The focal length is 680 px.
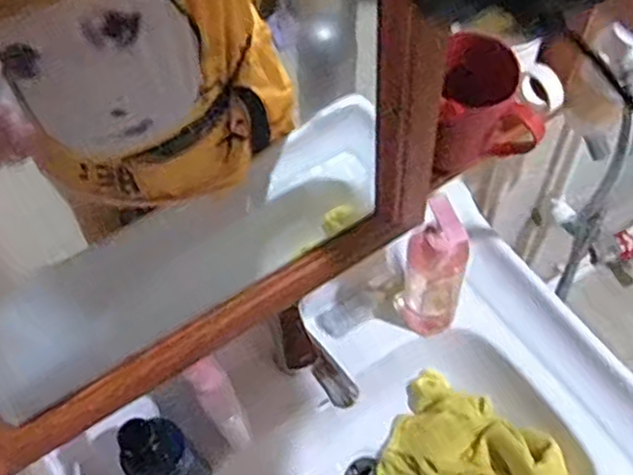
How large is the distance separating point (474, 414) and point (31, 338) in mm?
572

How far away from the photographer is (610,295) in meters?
1.71

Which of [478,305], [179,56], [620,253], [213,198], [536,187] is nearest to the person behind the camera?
[179,56]

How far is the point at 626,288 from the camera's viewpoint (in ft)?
5.63

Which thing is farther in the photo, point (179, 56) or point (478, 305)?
point (478, 305)

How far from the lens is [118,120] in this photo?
0.80 m

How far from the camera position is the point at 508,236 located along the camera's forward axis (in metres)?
1.26

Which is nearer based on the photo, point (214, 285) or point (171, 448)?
point (171, 448)

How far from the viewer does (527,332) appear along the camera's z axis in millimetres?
853

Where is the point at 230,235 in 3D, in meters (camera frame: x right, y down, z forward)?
(-0.131, -0.004, 1.031)

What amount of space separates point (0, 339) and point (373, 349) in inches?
18.00

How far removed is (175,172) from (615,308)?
1.23 m

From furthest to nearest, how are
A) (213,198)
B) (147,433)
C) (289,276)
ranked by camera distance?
(213,198) > (147,433) > (289,276)

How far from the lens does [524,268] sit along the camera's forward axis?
2.845ft

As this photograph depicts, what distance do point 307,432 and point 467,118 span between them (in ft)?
1.77

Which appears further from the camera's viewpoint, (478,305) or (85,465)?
(478,305)

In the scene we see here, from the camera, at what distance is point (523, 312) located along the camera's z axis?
85.9 cm

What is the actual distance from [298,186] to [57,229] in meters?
0.35

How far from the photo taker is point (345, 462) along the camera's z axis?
0.92 meters

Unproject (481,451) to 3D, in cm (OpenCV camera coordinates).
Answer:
(20.5, 26.5, 85.2)

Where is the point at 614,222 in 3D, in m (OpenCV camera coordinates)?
(0.728, -0.036, 1.684)

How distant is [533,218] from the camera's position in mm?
1223

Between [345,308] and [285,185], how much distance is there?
232mm
